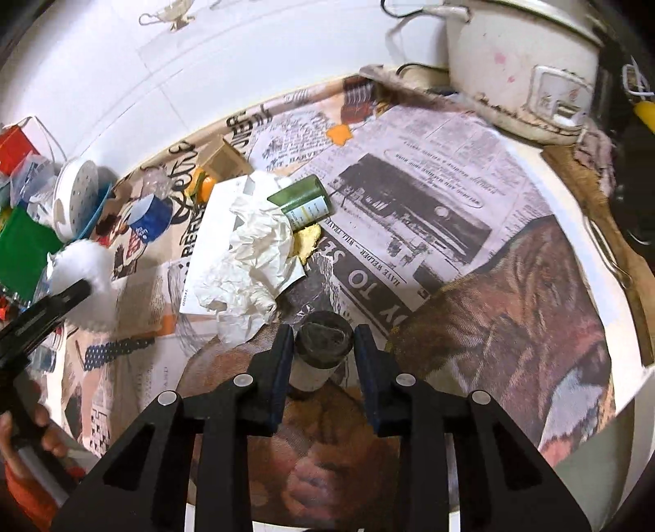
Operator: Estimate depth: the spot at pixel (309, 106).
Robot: 382 millimeters
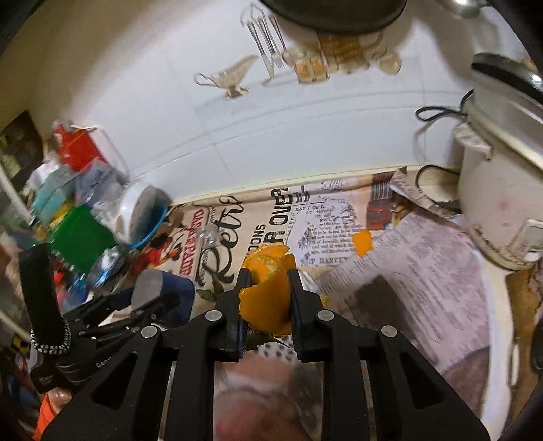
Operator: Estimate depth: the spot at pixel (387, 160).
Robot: 355 millimeters
